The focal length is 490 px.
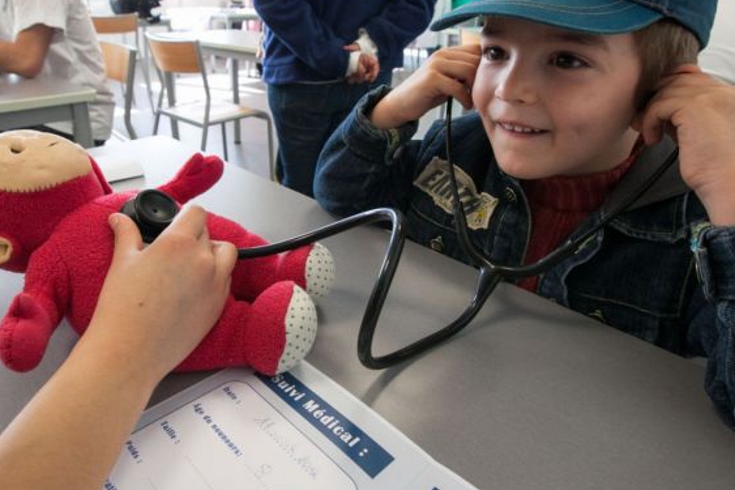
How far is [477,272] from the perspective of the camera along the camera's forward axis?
0.65 metres

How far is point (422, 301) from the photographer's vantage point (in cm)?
58

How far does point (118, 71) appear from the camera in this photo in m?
2.10

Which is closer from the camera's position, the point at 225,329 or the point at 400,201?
the point at 225,329

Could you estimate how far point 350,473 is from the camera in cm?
36

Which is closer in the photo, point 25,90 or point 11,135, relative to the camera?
point 11,135

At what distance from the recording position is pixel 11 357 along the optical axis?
1.09 feet

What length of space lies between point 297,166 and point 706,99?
1.06m

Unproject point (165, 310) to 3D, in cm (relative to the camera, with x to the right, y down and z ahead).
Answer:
(-16, 5, 37)

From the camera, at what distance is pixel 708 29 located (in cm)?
54

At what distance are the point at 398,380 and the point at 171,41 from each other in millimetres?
2305

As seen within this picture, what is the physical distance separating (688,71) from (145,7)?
5.24 m

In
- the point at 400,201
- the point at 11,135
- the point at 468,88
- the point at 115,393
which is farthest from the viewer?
the point at 400,201

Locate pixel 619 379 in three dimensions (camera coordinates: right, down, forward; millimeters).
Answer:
(232, 123, 496)

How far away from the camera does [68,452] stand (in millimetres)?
291

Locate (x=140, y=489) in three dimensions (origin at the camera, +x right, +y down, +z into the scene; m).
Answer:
(-0.15, 0.16, 0.33)

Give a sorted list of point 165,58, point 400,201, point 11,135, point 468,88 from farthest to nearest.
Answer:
point 165,58 → point 400,201 → point 468,88 → point 11,135

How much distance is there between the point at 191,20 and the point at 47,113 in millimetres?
4799

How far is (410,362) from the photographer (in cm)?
49

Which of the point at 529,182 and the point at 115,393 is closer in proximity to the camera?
the point at 115,393

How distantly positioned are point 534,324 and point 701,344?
0.61 feet

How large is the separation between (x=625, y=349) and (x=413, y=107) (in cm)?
40

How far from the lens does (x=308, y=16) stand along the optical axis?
3.95 feet
